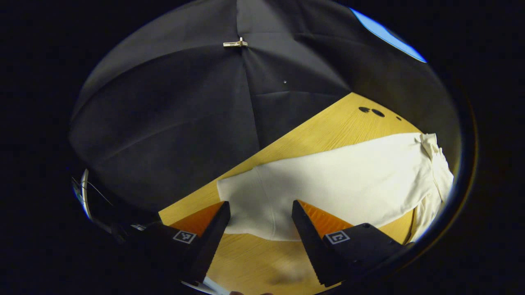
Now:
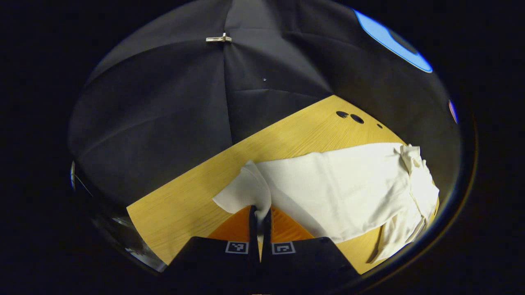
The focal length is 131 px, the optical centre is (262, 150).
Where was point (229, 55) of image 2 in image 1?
[248, 59]
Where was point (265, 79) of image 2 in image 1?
[285, 82]
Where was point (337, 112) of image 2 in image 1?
[359, 108]
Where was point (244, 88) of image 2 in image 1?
[266, 91]
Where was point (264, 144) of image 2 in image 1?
[303, 139]
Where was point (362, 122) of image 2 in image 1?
[383, 115]
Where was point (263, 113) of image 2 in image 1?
[287, 115]
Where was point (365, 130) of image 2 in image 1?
[387, 123]
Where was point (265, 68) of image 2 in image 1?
[285, 71]
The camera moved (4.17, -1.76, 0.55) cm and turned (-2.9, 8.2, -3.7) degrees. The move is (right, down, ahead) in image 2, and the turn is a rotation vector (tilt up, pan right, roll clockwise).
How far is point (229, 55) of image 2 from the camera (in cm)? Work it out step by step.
In image 1: (248, 59)
Lens distortion: too large to triangulate
Depth: about 35.8 cm
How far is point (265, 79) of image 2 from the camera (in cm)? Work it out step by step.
In image 1: (285, 82)
Lens distortion: too large to triangulate
Depth: about 46.3 cm
